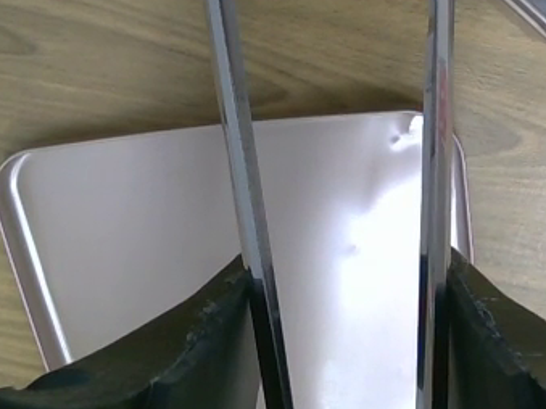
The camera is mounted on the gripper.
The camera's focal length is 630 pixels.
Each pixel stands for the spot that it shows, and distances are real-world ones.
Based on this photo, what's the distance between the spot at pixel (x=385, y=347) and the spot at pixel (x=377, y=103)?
109 millimeters.
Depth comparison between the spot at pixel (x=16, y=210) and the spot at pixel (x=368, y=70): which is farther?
The spot at pixel (x=16, y=210).
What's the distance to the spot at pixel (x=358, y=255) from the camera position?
261 millimeters.
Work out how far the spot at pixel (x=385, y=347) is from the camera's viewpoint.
277 millimeters.
